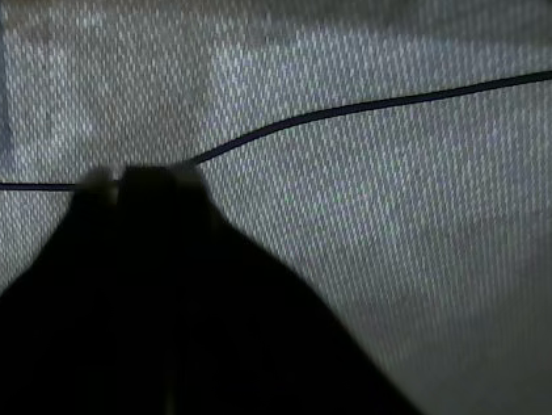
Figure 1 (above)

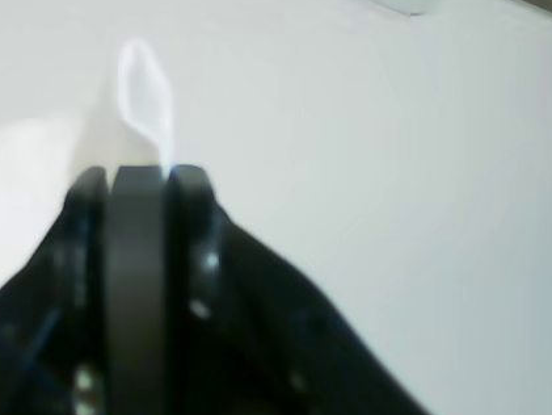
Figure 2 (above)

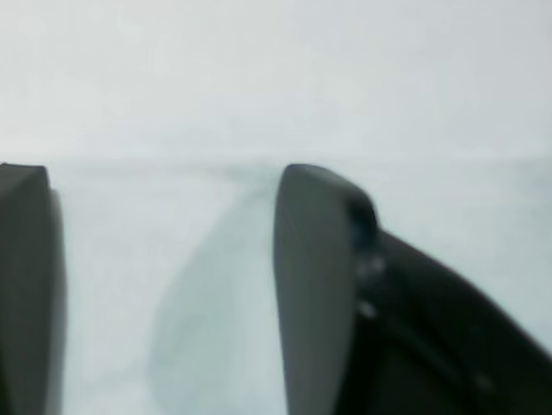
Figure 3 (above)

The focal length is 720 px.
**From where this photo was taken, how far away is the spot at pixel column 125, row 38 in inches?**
About 5.6 inches

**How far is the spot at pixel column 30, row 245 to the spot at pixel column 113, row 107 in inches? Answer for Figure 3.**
About 1.6 inches

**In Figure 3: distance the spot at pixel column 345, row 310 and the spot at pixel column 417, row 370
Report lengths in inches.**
About 0.5 inches

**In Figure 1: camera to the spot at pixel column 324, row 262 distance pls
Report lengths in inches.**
About 31.1 inches

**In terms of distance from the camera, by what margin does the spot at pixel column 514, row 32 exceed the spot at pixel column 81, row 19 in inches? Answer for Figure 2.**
About 5.4 inches

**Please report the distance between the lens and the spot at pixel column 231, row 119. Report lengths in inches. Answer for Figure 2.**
About 14.8 inches

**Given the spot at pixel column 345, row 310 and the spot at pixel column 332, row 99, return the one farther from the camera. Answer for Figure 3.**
The spot at pixel column 332, row 99

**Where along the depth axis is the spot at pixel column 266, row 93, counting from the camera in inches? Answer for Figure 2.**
About 15.5 inches

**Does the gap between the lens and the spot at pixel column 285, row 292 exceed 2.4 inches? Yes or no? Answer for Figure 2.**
Yes

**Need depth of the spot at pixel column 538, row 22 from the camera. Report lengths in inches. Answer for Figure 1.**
About 25.3 inches

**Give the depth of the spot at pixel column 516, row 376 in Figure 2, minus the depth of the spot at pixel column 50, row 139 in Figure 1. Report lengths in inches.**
-11.4 inches

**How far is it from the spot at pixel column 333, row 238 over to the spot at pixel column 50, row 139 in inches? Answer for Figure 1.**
About 12.1 inches

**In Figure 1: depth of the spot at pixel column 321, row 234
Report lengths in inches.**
About 30.1 inches

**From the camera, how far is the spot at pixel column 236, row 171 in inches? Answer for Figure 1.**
About 27.8 inches

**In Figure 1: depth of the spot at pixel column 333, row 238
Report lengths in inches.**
About 30.3 inches

